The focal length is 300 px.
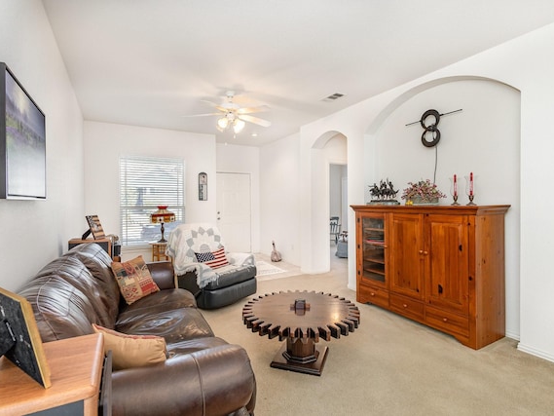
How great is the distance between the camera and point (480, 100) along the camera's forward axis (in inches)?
119

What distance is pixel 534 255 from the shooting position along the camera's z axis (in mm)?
2526

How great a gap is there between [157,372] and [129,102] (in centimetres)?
404

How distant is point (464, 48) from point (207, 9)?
2319 millimetres

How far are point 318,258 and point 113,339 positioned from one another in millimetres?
4496

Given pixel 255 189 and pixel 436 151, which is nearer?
pixel 436 151

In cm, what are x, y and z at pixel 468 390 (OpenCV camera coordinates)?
(133, 126, 204)

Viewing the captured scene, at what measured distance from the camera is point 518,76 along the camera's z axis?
2603mm

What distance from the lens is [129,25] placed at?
238 centimetres

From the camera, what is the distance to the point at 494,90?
2915 millimetres

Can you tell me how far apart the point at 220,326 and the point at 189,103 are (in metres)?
2.97

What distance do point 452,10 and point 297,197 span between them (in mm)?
4216

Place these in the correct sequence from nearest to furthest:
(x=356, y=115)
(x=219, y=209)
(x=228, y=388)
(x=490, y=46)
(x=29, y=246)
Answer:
(x=228, y=388) → (x=29, y=246) → (x=490, y=46) → (x=356, y=115) → (x=219, y=209)

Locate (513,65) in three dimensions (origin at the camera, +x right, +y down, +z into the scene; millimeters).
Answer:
(2130, -1278, 2631)

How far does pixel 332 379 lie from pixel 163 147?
5037mm

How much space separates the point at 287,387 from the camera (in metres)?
2.12

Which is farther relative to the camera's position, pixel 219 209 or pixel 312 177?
pixel 219 209

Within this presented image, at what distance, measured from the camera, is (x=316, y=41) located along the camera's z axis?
258 centimetres

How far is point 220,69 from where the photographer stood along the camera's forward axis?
10.2 ft

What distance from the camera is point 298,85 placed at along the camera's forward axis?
11.6ft

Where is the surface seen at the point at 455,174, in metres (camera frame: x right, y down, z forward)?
(1.96, -0.36, 3.23)

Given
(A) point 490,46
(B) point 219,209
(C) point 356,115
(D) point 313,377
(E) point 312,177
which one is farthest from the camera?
(B) point 219,209

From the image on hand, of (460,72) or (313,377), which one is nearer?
(313,377)
